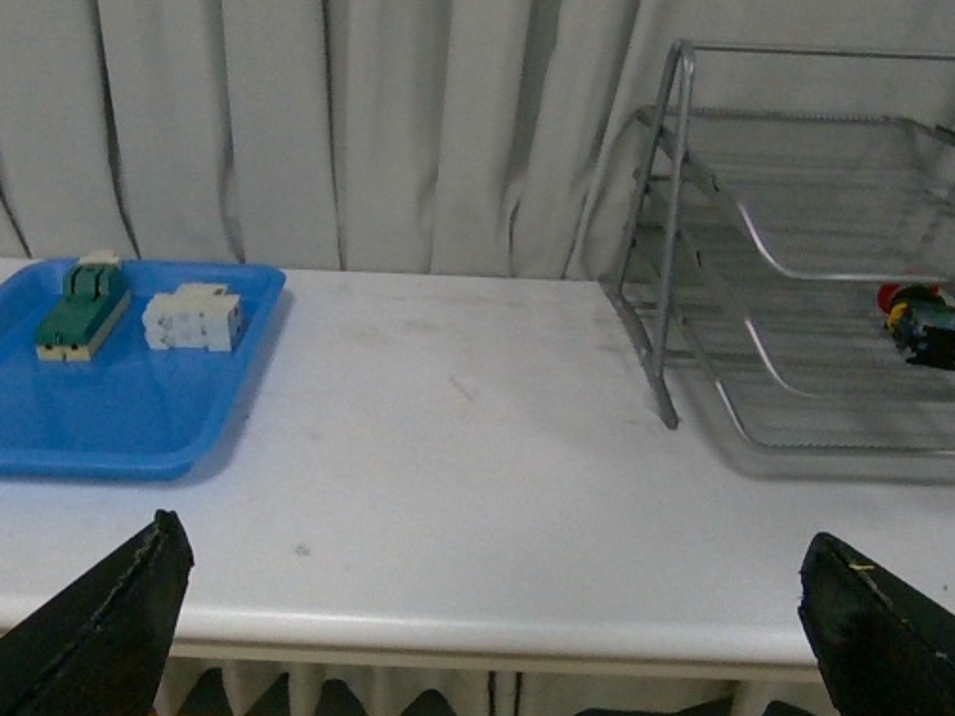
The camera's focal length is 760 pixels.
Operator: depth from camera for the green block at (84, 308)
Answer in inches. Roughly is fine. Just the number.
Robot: 26
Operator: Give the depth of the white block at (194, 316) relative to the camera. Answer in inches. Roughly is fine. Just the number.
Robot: 25
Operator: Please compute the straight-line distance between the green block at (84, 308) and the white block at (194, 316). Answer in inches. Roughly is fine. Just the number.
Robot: 4
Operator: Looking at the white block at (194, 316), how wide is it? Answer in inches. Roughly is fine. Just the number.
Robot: 3
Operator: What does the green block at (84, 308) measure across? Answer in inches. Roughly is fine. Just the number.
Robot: 2
